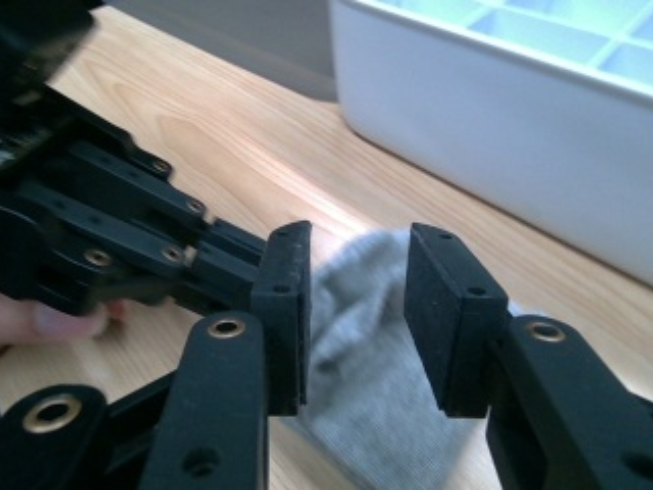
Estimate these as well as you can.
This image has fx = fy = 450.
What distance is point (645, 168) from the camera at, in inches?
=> Estimated at 5.8 in.
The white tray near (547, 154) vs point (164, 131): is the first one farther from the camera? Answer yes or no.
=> no
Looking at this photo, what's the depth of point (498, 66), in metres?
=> Point (498, 66) sits about 0.162 m away.
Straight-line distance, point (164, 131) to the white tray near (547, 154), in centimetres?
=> It's about 21.1 cm.
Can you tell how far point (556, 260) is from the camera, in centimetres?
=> Approximately 19.1 cm.
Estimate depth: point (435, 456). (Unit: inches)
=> The depth is 5.6 in.
